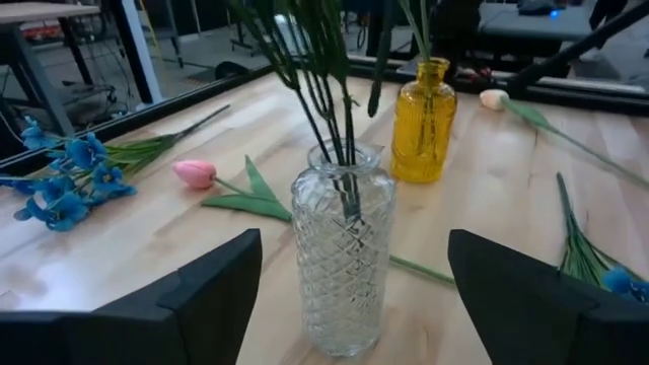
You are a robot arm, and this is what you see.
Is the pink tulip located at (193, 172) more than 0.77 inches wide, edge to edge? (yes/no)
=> Yes.
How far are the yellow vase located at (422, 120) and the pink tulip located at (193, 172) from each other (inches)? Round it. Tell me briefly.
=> roughly 10 inches
